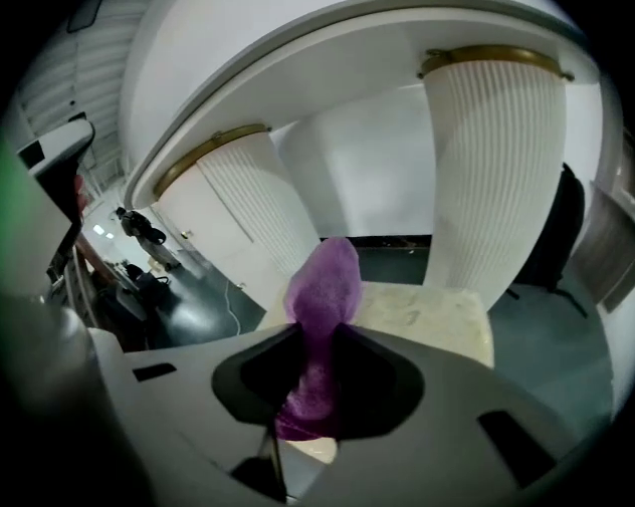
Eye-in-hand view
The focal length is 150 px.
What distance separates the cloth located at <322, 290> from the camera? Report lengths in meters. about 0.106 meters
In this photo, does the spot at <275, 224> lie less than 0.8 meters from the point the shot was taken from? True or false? true
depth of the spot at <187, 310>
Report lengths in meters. about 1.285 meters
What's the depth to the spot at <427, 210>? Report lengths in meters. about 0.621 meters
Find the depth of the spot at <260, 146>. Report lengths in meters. about 0.319 meters
